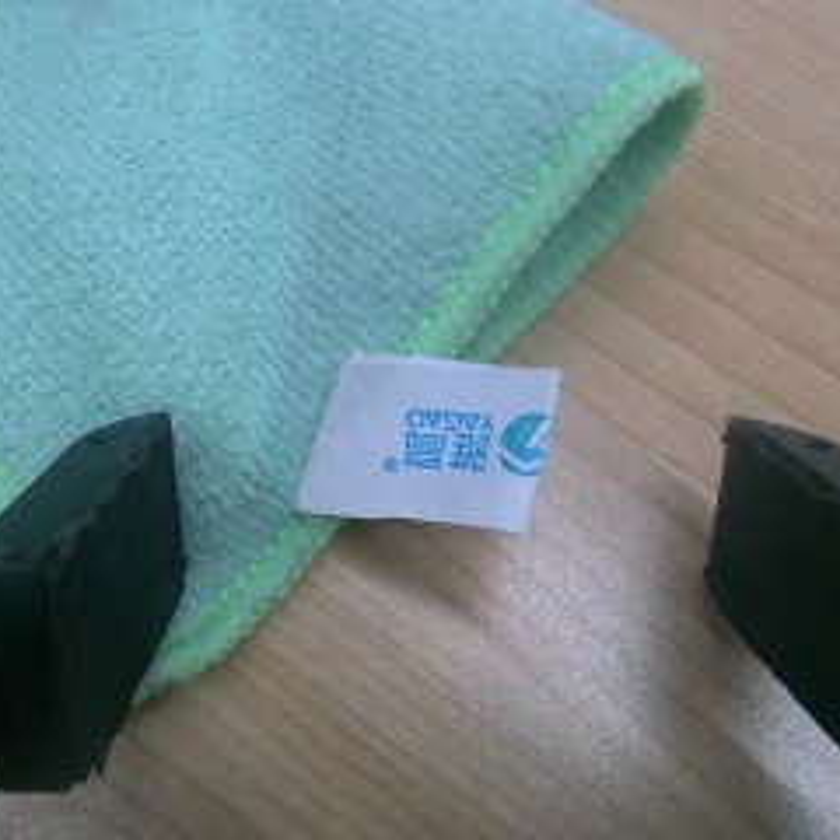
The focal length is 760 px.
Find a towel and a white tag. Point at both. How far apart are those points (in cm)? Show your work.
Towel: at (40, 218), depth ≈ 11.0 cm
White tag: at (428, 442), depth ≈ 9.0 cm
Gap across the image ≈ 6.4 cm
Depth gap = 11.0 − 9.0 = 2.0 cm
Total distance = √(gap across the image² + depth gap²) = √(6.4² + 2.0²) = 6.7 cm
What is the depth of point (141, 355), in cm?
10.0
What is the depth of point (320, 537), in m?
0.100
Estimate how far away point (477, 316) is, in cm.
9.4
